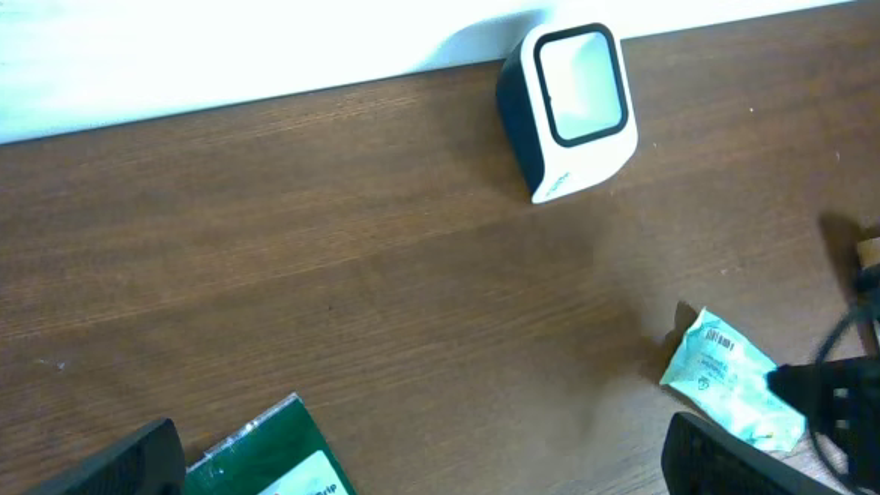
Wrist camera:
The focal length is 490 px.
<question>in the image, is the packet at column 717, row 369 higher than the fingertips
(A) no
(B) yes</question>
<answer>B</answer>
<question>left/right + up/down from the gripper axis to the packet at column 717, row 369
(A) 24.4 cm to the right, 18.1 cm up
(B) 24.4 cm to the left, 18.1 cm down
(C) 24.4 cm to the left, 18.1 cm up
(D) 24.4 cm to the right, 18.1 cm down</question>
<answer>D</answer>
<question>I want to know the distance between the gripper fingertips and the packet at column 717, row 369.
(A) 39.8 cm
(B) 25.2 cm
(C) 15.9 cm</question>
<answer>A</answer>
